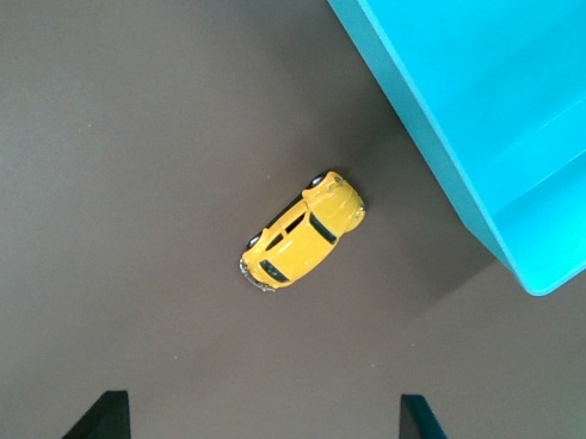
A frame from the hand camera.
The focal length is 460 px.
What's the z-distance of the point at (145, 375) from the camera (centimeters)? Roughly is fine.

Roughly 40 cm.

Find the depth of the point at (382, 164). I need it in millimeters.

Close to 368 mm.

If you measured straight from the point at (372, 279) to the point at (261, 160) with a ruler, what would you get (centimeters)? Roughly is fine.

~14 cm

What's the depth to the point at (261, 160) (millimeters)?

355 mm or so.

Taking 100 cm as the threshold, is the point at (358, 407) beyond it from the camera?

no

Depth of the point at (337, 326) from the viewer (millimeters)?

The camera is 412 mm from the point at (337, 326).

